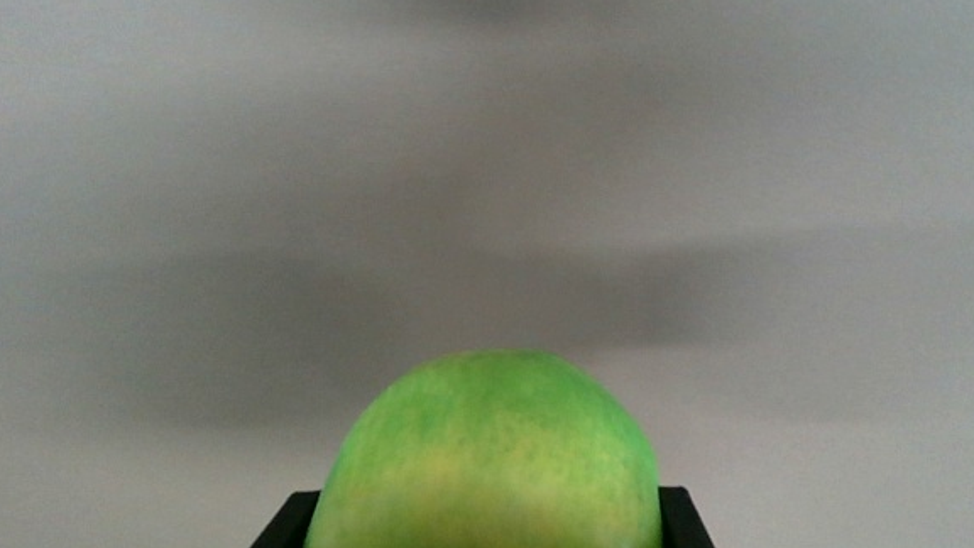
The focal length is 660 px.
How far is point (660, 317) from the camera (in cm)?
22.8
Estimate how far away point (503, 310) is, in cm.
23.2
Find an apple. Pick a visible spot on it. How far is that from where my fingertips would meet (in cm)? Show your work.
Where the fingertips would meet: at (490, 508), depth ~ 16.4 cm
Apple: at (486, 528), depth ~ 11.5 cm
Ahead = object depth - fingertip depth = 11.5 - 16.4 = -4.9 cm
Right of the fingertips ~ 0.3 cm
Down from the fingertips ~ -1.4 cm
Distance = sqrt(ahead**2 + right**2 + down**2) = sqrt((-4.9)**2 + 0.3**2 + (-1.4)**2) = 5.1 cm
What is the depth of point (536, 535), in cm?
11.6
